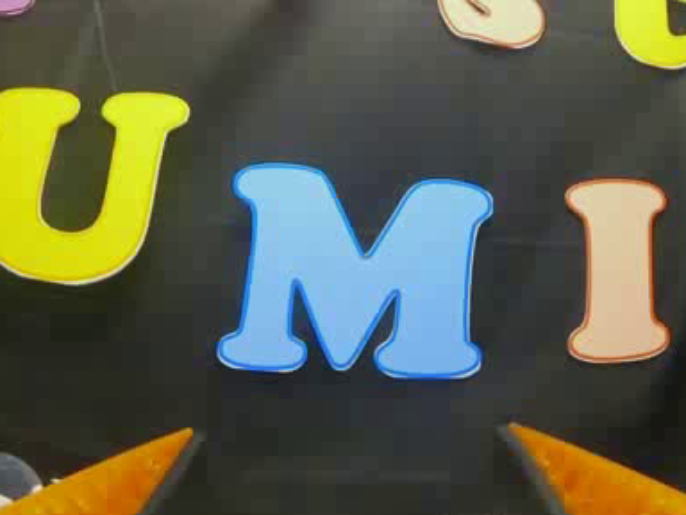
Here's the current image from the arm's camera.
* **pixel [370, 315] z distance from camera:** 76.7 cm.
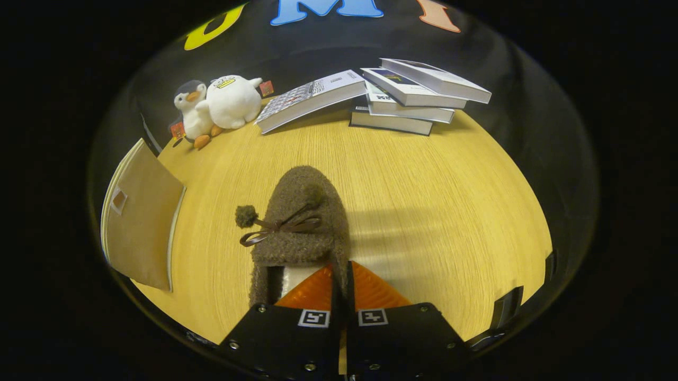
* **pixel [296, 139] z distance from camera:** 29.8 cm.
